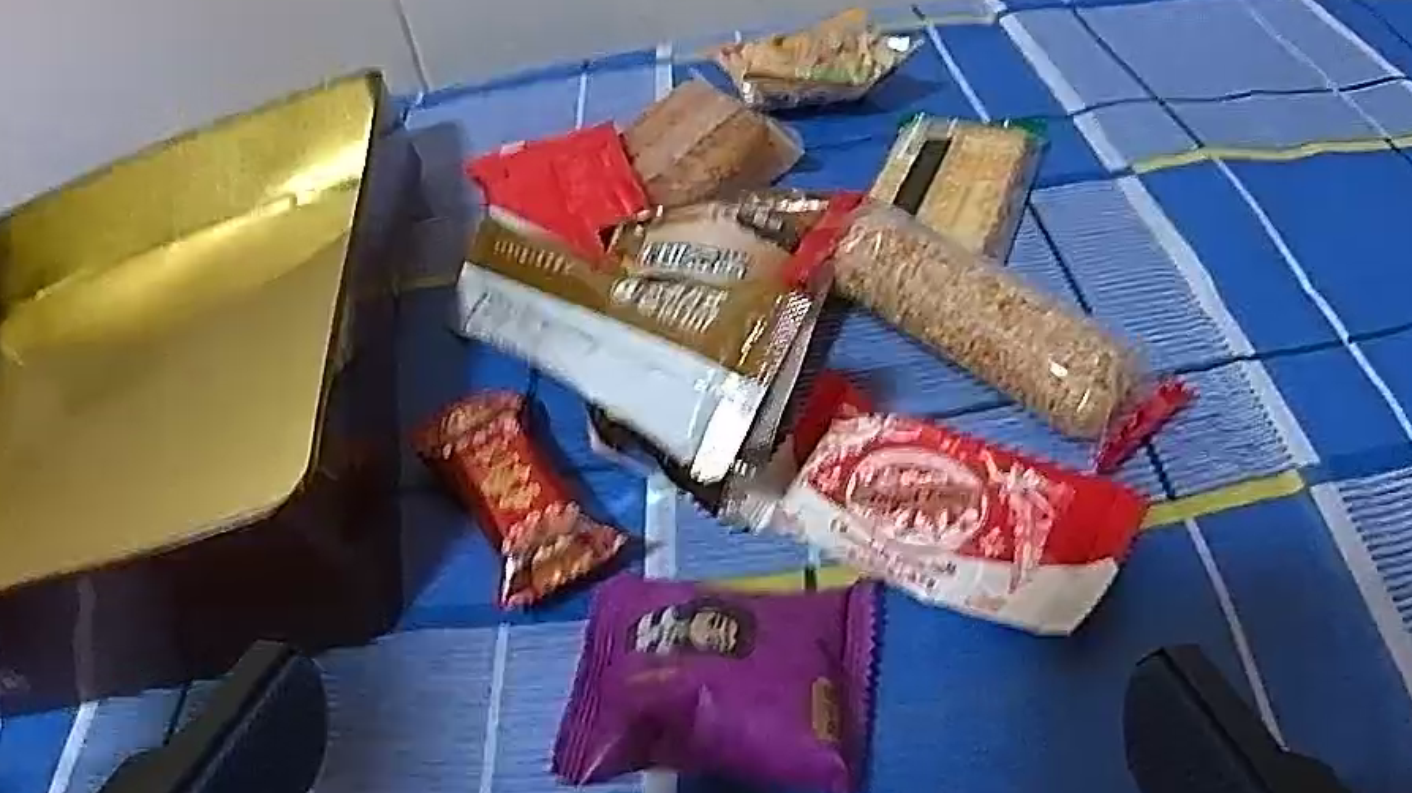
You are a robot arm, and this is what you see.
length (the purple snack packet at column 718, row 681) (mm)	64
